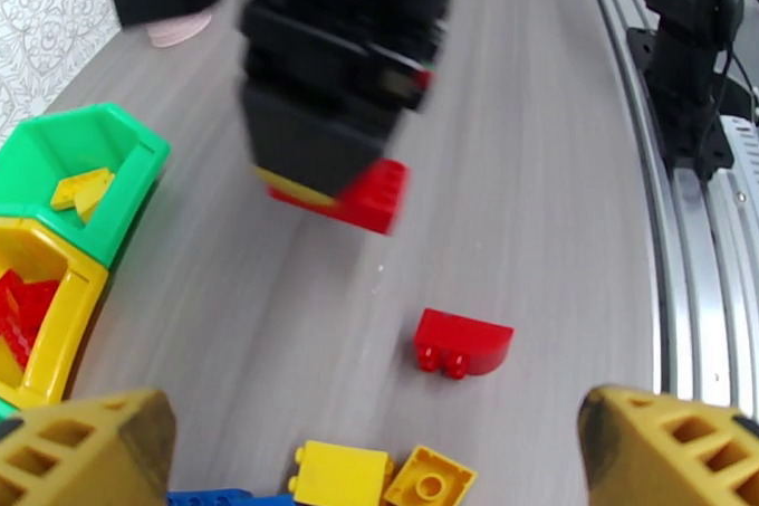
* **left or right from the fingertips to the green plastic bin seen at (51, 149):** left
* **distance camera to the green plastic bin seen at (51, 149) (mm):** 375
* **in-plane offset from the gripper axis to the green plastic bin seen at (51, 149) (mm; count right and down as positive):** -307, 47
